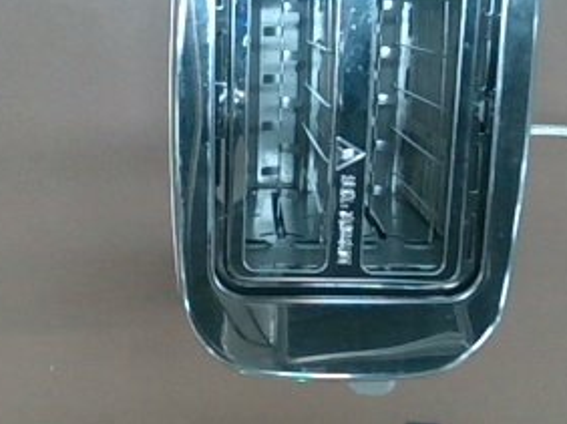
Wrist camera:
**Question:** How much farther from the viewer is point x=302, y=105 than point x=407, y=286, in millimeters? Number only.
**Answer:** 55

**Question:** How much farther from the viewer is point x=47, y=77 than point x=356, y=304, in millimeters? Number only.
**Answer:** 145

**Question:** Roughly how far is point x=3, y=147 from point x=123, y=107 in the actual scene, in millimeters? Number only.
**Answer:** 86

